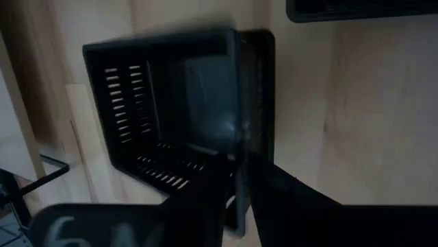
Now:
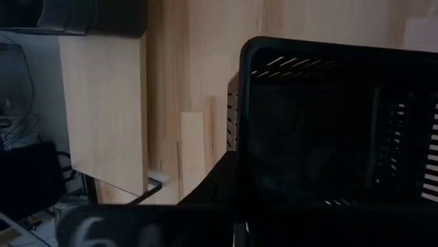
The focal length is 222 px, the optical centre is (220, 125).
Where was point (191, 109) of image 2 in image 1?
[73, 80]
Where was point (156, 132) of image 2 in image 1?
[48, 109]
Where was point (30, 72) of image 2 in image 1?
out of view
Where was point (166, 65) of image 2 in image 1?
[35, 26]
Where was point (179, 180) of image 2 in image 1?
[83, 162]
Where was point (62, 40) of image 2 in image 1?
out of view
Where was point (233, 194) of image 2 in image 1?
on the gripper
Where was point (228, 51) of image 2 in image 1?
[92, 2]
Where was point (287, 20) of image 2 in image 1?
out of view
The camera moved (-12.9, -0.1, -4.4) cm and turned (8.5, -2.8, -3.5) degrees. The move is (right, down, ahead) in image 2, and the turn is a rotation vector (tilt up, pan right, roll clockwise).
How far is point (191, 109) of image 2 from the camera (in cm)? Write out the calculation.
In image 1: (73, 80)
Lens distortion: small
Corrected for the turn = (73, 80) rotated by (-8.5, 2.8, 3.5) degrees = (93, 106)
Disparity in x = 93 - 191 = -98 px
Pixels from centre = 93 - 220 = -127 px
Depth = (focal length × move right - pixels from centre × move ahead) / disparity = (222 × (-12.9) - (-127) × (-4.4)) / (-98) = (-2863.8 - 558.8) / (-98) = -3422.6 / (-98) = 34.9 cm
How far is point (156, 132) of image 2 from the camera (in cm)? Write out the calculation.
In image 1: (48, 109)
Lens distortion: small
Corrected for the turn = (48, 109) rotated by (-8.5, 2.8, 3.5) degrees = (65, 132)
Disparity in x = 65 - 156 = -91 px
Pixels from centre = 65 - 220 = -155 px
Depth = (focal length × move right - pixels from centre × move ahead) / disparity = (222 × (-12.9) - (-155) × (-4.4)) / (-91) = (-2863.8 - 682) / (-91) = -3545.8 / (-91) = 39.0 cm
